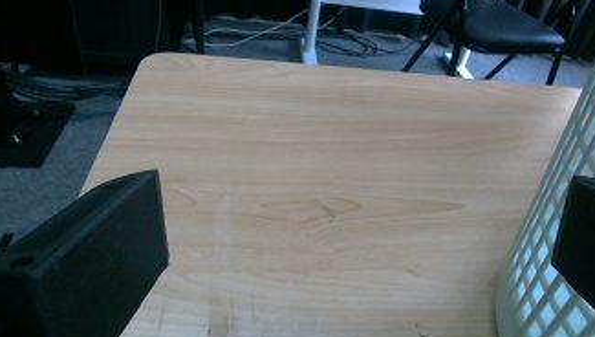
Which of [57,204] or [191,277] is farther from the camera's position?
[57,204]

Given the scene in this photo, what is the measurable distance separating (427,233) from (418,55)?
3.886 ft

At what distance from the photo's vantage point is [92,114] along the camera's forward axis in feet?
4.141

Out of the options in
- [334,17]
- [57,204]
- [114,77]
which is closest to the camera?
[57,204]

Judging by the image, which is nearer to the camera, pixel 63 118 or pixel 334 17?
pixel 63 118

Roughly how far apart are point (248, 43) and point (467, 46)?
104.9cm

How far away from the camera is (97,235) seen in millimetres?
69

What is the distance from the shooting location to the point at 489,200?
0.875ft

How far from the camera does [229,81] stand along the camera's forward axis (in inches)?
13.74

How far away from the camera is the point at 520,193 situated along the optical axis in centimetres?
27.8

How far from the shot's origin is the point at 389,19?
6.736 ft

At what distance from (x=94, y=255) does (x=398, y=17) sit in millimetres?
2198

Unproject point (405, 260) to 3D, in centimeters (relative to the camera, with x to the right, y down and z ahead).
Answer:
(6.0, 5.2, 21.8)

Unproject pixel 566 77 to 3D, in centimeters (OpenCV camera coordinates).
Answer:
(134.2, -45.2, 189.2)

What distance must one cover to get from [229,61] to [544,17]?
2226mm

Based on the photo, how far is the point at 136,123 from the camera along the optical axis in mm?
286

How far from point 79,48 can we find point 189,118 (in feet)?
3.616

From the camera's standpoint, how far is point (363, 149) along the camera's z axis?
29.5cm

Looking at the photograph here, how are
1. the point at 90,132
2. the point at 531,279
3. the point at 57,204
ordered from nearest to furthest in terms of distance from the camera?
the point at 531,279 → the point at 57,204 → the point at 90,132

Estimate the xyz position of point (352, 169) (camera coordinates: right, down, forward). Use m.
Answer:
(0.039, 0.001, 0.276)

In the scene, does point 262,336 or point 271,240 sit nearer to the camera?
point 262,336

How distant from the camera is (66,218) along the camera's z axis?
70 mm

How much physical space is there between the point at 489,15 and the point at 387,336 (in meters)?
1.280
